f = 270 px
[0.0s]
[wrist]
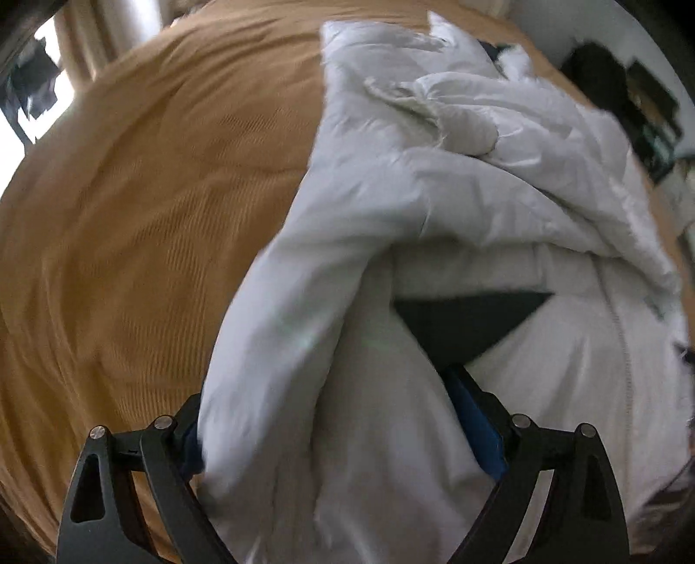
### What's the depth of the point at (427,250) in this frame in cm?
12.7 cm

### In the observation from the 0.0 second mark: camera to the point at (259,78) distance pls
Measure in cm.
21.4 cm

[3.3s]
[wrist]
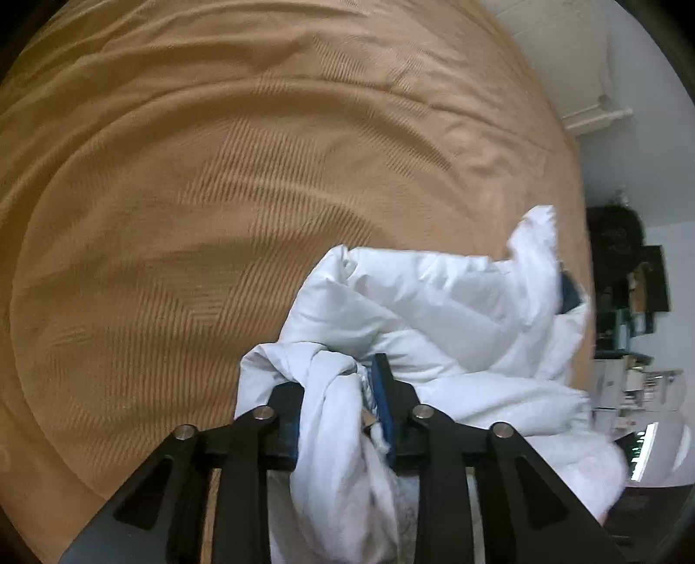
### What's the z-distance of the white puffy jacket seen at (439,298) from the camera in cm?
12.0 cm

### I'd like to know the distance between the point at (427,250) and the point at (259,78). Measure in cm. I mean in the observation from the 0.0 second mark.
26.6 cm

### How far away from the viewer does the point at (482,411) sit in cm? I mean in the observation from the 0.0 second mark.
7.6 cm

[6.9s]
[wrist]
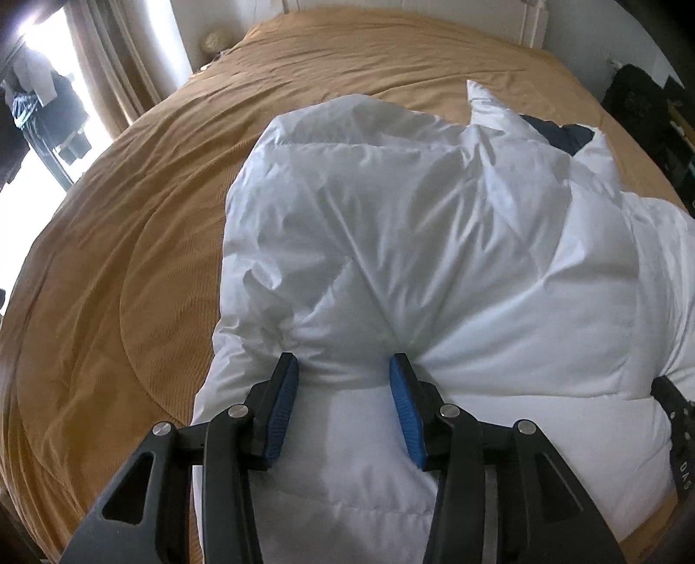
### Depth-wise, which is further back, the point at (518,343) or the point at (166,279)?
The point at (166,279)

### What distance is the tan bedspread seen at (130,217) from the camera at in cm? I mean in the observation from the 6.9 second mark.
21.6 cm

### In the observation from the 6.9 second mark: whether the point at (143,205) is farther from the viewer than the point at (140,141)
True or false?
False

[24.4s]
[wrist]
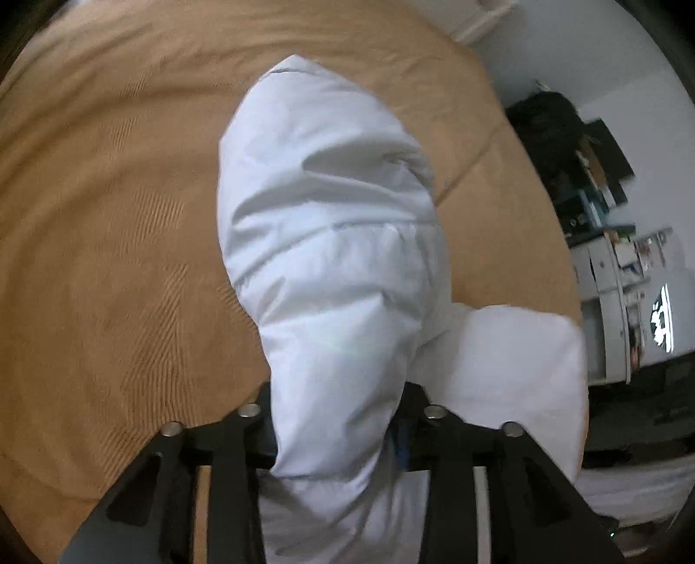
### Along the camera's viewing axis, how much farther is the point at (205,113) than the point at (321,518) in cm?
10.0 cm

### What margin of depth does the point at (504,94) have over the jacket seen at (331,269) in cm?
109.7 cm

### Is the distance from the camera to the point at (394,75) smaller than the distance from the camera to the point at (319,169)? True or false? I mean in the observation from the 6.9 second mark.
False

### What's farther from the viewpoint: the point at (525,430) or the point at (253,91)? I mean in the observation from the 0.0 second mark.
The point at (253,91)

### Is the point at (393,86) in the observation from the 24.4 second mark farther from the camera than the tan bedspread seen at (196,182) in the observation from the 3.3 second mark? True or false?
True

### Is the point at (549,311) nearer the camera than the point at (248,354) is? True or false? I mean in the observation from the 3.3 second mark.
False

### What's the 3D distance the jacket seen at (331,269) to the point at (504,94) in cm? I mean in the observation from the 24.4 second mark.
201.5 cm

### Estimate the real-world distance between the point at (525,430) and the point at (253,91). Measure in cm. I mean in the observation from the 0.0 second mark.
31.9 cm

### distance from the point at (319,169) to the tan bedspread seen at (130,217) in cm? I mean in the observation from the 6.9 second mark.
24.3 cm

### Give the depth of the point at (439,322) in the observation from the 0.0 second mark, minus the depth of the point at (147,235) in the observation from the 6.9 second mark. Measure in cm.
-8.3 cm

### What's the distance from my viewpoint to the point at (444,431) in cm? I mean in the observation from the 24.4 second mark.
6.8 cm

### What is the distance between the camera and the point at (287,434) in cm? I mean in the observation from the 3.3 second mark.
7.3 cm

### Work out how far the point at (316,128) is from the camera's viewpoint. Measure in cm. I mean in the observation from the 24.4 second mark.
8.0 cm

